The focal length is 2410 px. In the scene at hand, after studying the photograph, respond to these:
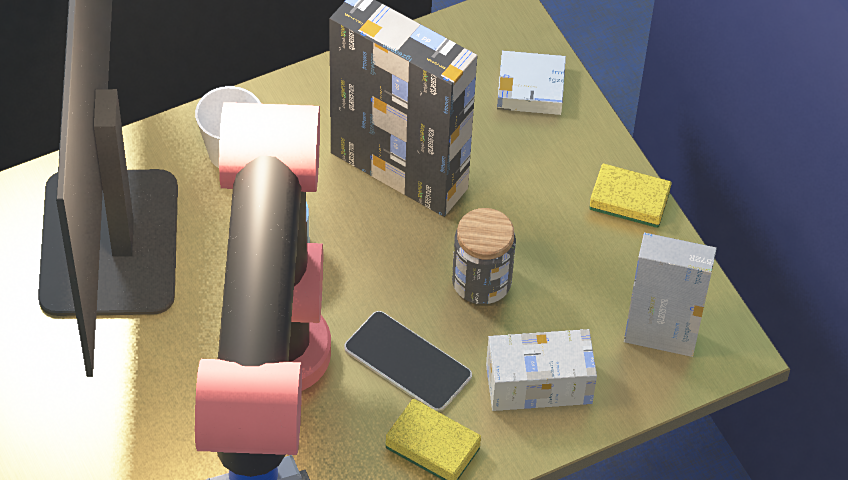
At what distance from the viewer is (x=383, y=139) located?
3053mm

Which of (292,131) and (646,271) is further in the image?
(646,271)

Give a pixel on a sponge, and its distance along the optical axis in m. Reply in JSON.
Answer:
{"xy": [630, 195], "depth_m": 3.096}

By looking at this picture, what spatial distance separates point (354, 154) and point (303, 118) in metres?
0.557

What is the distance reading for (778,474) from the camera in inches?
148.60

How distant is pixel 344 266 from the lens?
3.053 meters

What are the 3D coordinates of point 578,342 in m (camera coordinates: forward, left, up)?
(2.918, -0.187, -0.124)

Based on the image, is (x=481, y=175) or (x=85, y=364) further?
(x=481, y=175)

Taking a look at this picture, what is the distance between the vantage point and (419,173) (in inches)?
120.46

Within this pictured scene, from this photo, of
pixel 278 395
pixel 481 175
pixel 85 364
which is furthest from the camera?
pixel 481 175

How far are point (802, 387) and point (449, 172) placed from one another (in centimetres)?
81.1

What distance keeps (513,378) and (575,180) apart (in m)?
0.362

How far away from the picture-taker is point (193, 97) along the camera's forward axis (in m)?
3.681

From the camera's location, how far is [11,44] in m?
3.392

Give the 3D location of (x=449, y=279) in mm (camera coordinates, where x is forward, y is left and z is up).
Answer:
(3046, -32, -50)

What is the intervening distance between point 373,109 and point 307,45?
71.9 centimetres

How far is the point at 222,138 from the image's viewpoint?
2.553m

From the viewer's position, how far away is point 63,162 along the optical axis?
252.4 centimetres
